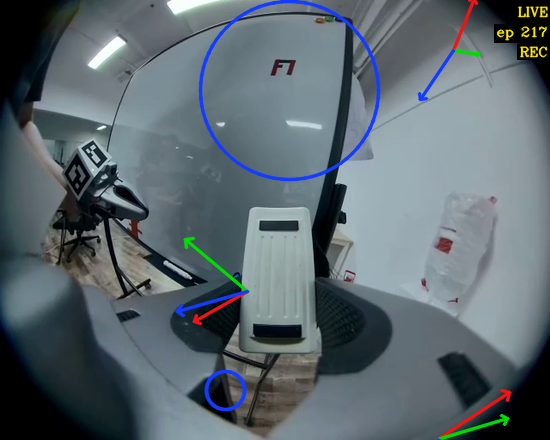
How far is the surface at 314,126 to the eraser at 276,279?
Approx. 260 millimetres.
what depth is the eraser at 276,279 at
Approx. 87 millimetres.
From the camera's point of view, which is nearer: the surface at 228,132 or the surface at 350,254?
The surface at 228,132.
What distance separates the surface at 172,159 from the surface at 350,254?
Approx. 1609 millimetres.
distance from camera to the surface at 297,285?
Approx. 85 millimetres.
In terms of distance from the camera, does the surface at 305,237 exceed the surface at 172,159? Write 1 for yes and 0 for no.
0
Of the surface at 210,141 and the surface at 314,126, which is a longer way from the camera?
The surface at 210,141.
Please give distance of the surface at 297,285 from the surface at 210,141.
Approx. 322 millimetres.
